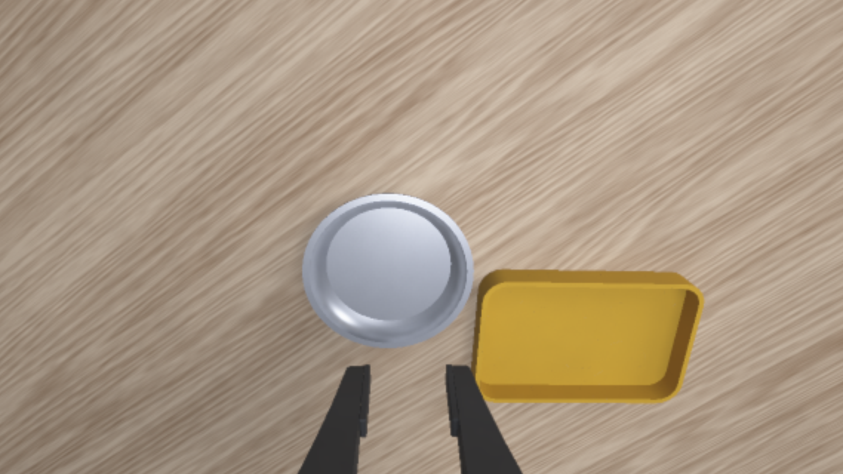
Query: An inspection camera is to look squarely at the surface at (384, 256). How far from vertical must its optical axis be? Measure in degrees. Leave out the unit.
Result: 0
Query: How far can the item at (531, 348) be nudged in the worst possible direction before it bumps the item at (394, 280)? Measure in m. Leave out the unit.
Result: 0.006
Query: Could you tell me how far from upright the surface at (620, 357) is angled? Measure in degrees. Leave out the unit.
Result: 90
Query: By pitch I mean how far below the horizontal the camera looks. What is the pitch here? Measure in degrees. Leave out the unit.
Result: 68
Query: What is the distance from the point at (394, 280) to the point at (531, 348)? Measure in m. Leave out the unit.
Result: 0.071
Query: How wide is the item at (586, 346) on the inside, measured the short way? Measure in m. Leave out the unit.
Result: 0.057
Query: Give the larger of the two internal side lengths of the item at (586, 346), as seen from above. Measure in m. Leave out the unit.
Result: 0.090
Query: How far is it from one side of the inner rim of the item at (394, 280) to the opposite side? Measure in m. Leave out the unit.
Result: 0.064
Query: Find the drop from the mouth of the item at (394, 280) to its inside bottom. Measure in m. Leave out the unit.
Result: 0.008
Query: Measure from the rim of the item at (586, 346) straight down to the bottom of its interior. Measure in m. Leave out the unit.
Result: 0.010
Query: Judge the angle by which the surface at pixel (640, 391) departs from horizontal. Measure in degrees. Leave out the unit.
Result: 85
